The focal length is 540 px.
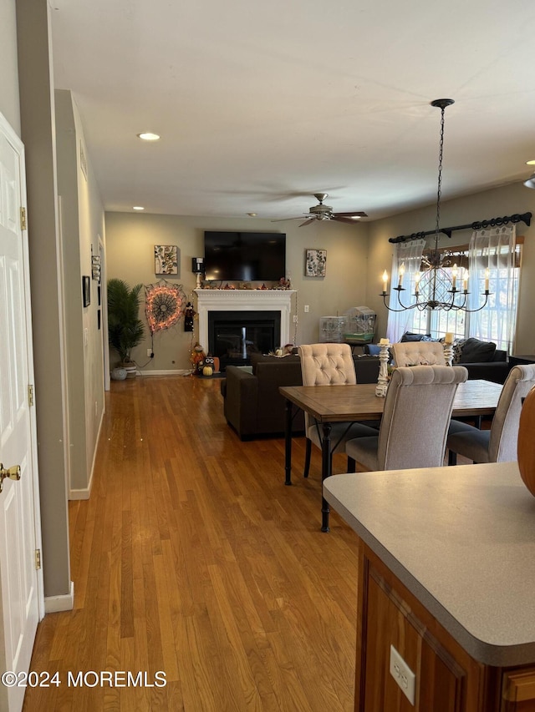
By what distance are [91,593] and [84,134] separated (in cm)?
339

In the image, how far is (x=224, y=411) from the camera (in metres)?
6.07

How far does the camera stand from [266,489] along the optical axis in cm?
398

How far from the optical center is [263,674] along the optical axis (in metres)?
2.08

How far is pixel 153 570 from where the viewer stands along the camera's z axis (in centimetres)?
283

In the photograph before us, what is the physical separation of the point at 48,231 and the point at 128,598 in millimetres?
1720

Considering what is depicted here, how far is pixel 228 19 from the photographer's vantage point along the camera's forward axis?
244 centimetres

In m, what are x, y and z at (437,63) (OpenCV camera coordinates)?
(0.91, -1.57, 2.91)

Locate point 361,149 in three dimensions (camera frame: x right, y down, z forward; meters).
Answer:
(0.82, -1.79, 4.70)

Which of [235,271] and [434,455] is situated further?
[235,271]

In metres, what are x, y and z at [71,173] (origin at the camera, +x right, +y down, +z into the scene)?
(-1.28, -1.20, 3.55)

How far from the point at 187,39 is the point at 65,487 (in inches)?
86.8

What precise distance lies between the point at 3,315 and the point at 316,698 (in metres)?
1.73

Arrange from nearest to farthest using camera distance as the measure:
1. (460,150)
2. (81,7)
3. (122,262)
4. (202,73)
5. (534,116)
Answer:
(81,7) → (202,73) → (534,116) → (460,150) → (122,262)

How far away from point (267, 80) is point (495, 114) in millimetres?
1675

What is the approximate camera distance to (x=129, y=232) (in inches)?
344

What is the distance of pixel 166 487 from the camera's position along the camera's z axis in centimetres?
401

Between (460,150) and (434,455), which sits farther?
(460,150)

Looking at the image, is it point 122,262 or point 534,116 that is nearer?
point 534,116

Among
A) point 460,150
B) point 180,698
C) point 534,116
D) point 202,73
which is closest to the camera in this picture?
point 180,698

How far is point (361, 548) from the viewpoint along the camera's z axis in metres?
1.33

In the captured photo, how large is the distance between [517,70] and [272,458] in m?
3.30

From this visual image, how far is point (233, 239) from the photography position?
907 centimetres
